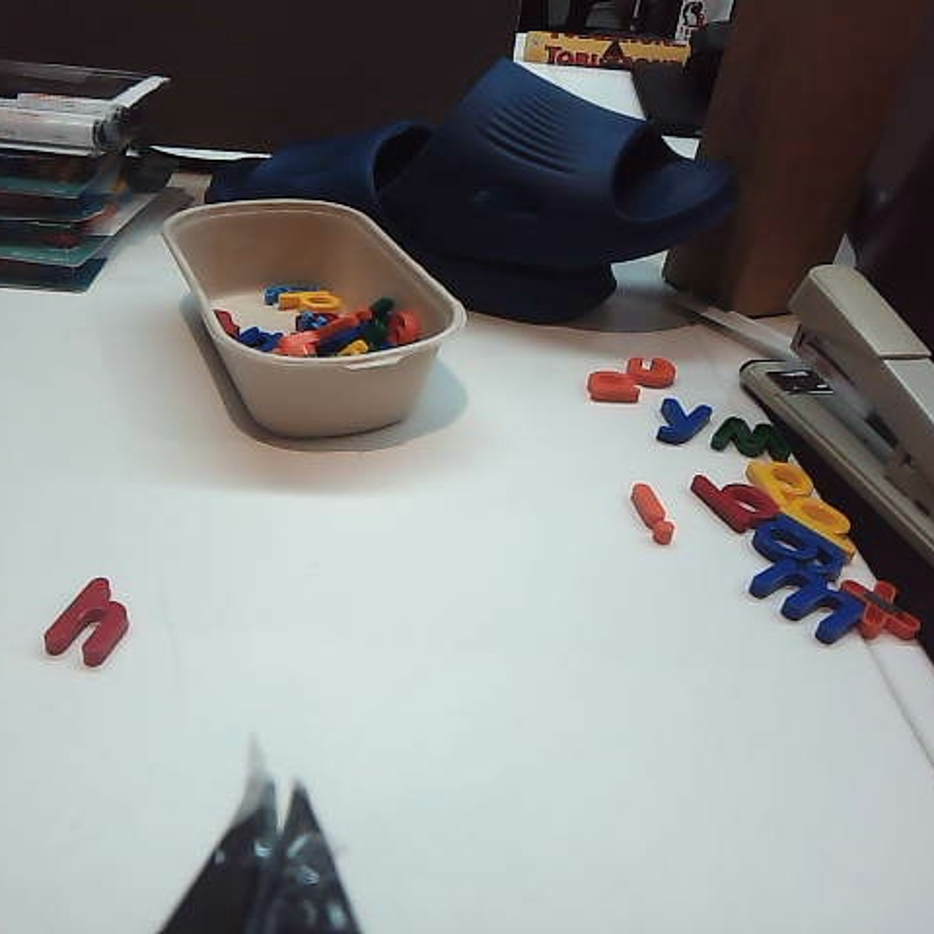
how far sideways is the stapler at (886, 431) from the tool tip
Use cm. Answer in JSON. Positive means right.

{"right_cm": 22.7}

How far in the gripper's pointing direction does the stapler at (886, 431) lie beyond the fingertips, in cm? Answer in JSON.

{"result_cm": 27.3}

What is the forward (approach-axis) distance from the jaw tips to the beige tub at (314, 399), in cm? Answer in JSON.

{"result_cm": 26.3}

